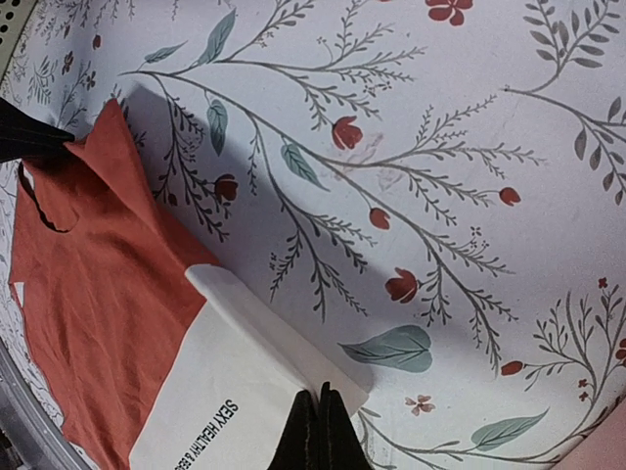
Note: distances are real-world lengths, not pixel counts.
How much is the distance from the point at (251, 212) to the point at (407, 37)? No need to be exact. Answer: 3 inches
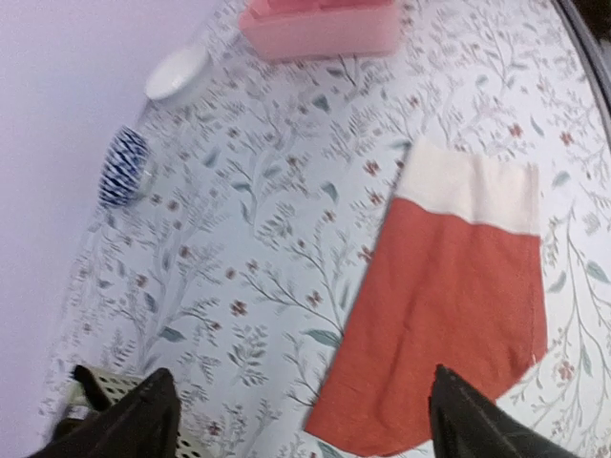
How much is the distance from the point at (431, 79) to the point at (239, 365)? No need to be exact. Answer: 15 inches
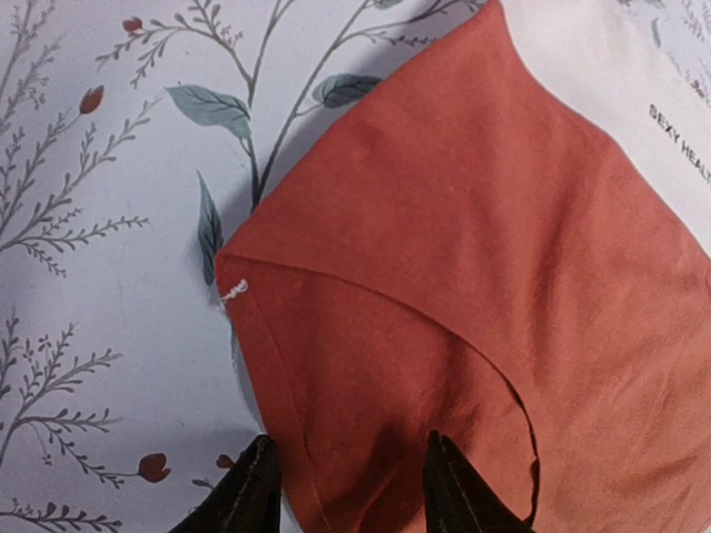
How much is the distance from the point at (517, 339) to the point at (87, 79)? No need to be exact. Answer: 6 inches
